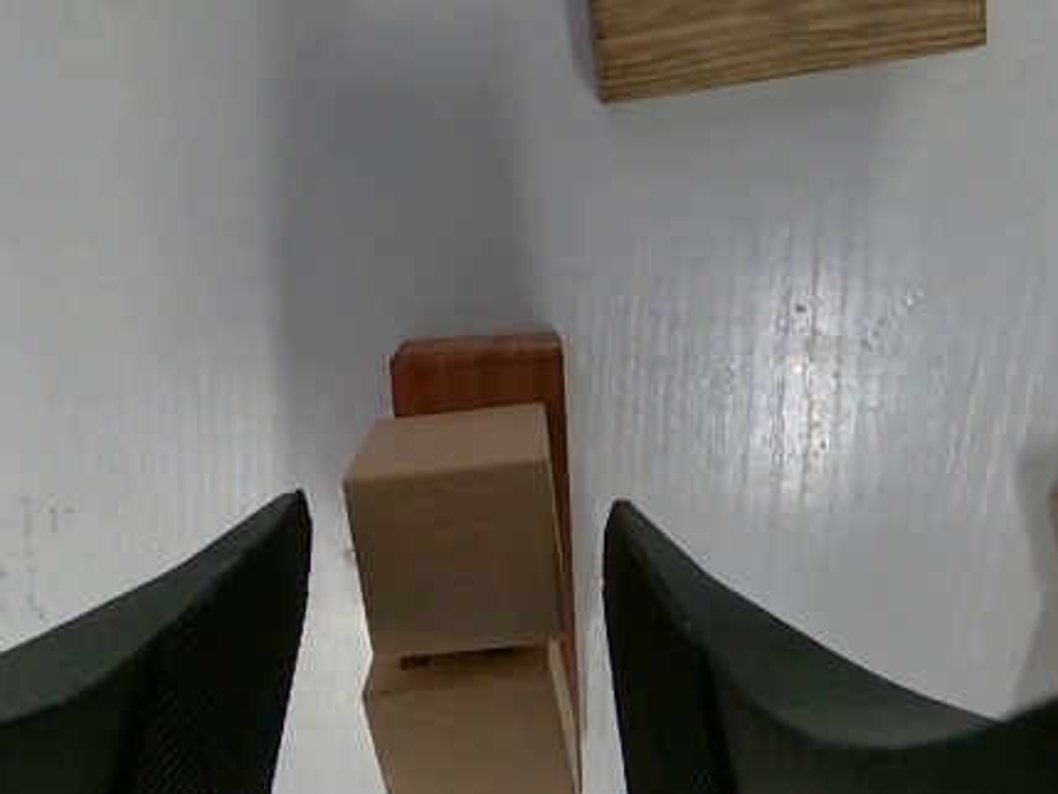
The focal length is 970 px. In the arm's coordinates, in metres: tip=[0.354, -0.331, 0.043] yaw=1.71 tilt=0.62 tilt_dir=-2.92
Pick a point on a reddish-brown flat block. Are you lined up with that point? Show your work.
Reddish-brown flat block: pixel (482, 371)
Where the gripper would land if lowered vertically: (451, 515)
Gap right in the image ≈ 0.003 m
Gap up in the image ≈ 0.019 m
Image right, in the arm's axes = (cos(yaw), sin(yaw)) = (cos(1.71), sin(1.71)) = (-0.139, 0.990)
Image up, in the arm's axes = (-sin(yaw), cos(yaw)) = (-0.990, -0.139)
Move = gap right × image right + gap up × image up = 0.003 × (-0.139, 0.990) + 0.019 × (-0.990, -0.139) = (-0.019, 0.000) m
Goal = tip + move = (0.354, -0.331) + (-0.019, 0.000) = (0.335, -0.331) m
Distance to move = √((-0.019)² + 0.000²) = 0.019 m
Lined up (within 0.02 m)? 0.019 < 0.02, so yes
